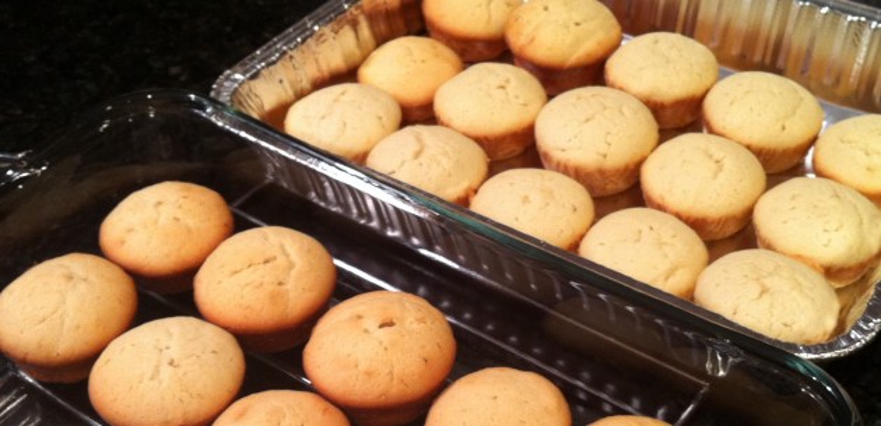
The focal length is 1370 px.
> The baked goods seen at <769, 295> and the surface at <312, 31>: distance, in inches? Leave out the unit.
12.4
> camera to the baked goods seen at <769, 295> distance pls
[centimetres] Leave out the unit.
63.5
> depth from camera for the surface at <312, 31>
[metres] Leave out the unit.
0.799
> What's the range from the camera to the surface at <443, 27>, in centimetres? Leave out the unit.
82.5
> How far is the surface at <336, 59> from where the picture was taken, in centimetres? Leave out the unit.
81.6
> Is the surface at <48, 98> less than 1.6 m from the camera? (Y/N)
Y.
